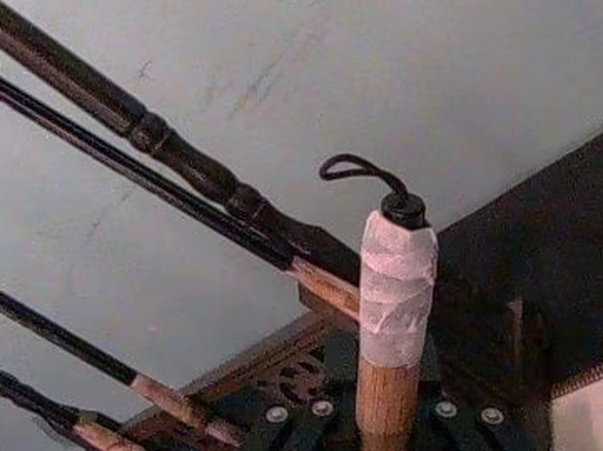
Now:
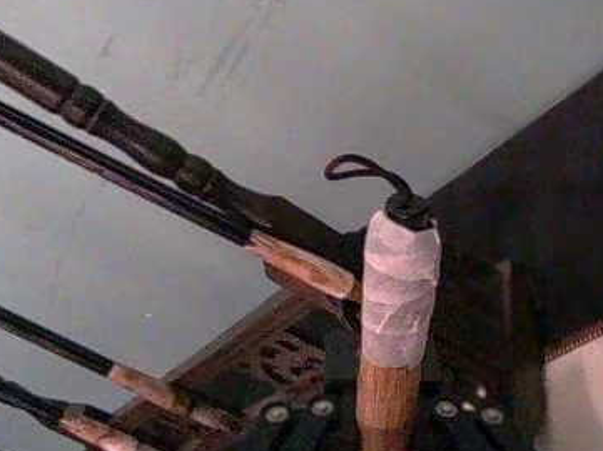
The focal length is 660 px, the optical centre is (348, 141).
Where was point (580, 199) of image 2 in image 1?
[591, 245]
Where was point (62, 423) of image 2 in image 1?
[76, 429]
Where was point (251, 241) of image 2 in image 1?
[292, 266]
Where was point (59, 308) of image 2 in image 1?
[64, 316]
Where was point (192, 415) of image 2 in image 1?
[207, 428]
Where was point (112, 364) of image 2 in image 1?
[136, 375]
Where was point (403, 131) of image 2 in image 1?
[421, 167]
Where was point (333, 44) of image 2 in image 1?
[362, 81]
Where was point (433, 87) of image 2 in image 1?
[453, 128]
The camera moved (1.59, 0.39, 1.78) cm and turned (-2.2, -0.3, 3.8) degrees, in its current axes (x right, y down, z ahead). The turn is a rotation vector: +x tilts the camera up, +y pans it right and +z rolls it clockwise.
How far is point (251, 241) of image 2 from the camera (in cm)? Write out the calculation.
Same point in image 1: (292, 266)
Lens distortion: small
Without the rotation = (292, 266) rotated by (2.2, 0.3, -3.8) degrees = (303, 243)
Disparity in x = 303 - 251 = 52 px
Pixels from centre = 303 - 348 = -45 px
Depth = (focal length * move right - pixels from centre * move ahead) / disparity = (660 * 1.59 - (-45) * 1.78) / 52 = (1049.4 - (-80.1)) / 52 = 1129.5 / 52 = 21.7 cm
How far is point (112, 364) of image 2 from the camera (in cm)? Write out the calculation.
Same point in image 1: (136, 375)
Lens distortion: small
Without the rotation = (136, 375) rotated by (2.2, 0.3, -3.8) degrees = (157, 360)
Disparity in x = 157 - 112 = 45 px
Pixels from centre = 157 - 348 = -191 px
Depth = (focal length * move right - pixels from centre * move ahead) / disparity = (660 * 1.59 - (-191) * 1.78) / 45 = (1049.4 - (-339.98)) / 45 = 1389.38 / 45 = 30.9 cm
